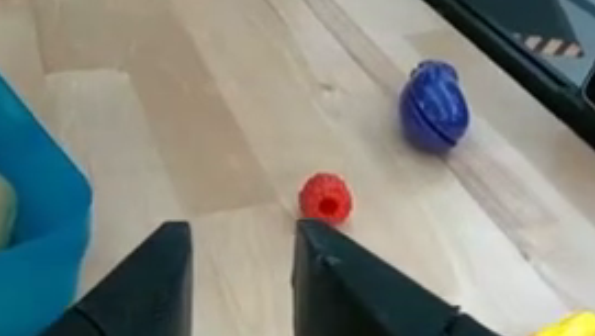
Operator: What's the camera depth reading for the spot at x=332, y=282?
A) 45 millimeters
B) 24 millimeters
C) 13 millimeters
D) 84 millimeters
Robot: D)
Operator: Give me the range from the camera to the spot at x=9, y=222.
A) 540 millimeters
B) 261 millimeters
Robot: B)
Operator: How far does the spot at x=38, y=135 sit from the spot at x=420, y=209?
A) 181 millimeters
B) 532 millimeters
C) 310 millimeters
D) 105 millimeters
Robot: A)
